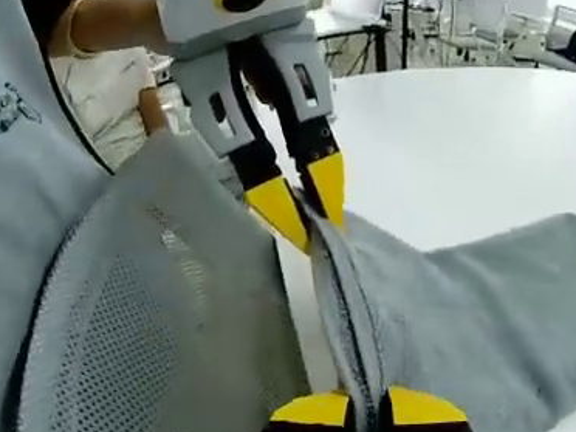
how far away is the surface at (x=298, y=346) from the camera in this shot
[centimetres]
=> About 26.2 cm.
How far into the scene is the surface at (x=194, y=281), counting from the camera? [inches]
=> About 9.7 in.
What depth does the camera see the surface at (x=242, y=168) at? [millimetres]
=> About 179 mm.
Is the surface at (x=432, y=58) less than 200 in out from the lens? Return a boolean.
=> True
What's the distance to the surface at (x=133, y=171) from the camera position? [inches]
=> About 9.2 in.
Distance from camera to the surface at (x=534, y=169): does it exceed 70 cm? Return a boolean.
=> False
